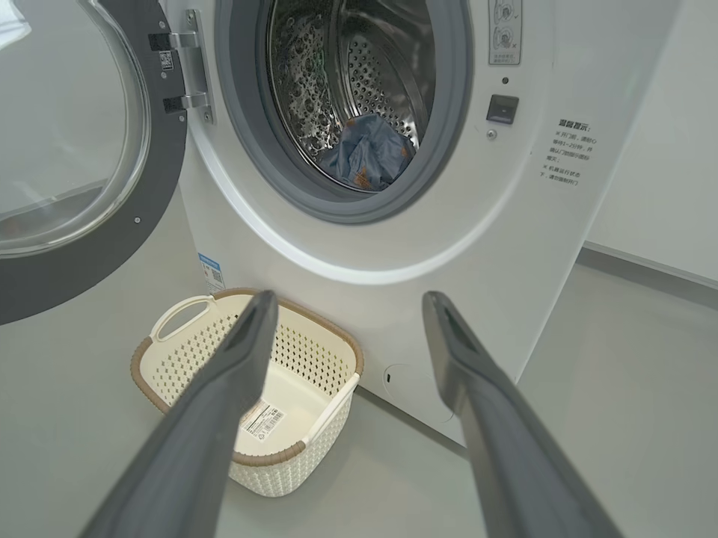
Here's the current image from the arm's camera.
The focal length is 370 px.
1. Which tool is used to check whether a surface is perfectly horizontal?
A spirit level.
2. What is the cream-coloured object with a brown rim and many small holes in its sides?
It is a plastic laundry basket.
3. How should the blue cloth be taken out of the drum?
Pinch a fold and pull gently.
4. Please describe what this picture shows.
A gripper's two fingers are in front of an open white front-loading washing machine with a blue cloth in its drum, and a cream basket stands on the grey floor.
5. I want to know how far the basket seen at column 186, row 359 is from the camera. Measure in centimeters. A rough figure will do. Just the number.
58
